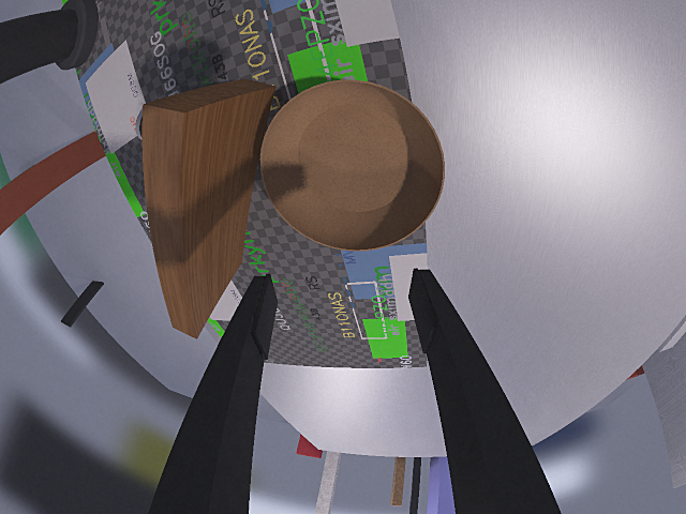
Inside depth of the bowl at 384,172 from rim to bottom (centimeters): 3.0 cm
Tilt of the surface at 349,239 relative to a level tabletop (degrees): 70 deg
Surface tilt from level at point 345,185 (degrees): 0 deg
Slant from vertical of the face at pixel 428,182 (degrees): 34 deg
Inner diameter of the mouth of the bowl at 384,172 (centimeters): 12.3 cm
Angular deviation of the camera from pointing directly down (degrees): 40 deg
